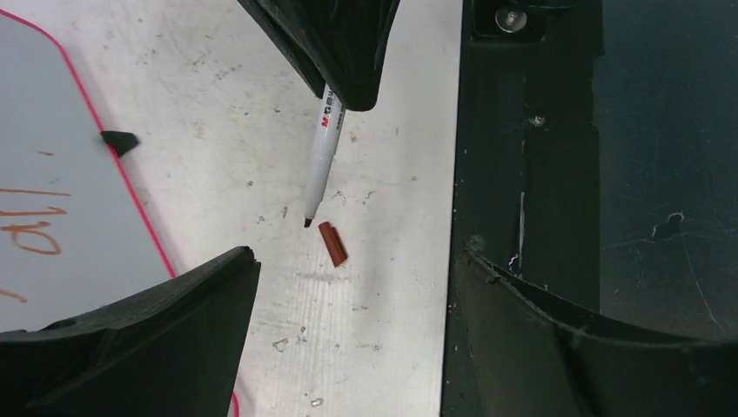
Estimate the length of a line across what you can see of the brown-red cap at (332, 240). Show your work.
Real size ≈ 4.0 cm
Endpoints: (325, 222), (341, 263)
Apparent size = √((341 - 325)² + (263 - 222)²) = 44 px
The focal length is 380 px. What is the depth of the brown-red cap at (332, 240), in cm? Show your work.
Depth = focal length · real size / apparent size = 380 · 4.0 / 44 = 34.5 cm
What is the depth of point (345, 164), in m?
0.359
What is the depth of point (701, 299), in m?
0.325
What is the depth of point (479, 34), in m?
0.366
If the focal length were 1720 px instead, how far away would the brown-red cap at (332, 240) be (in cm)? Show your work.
Depth = focal length · real size / apparent size = 1720 · 4.0 / 44 = 156.4 cm
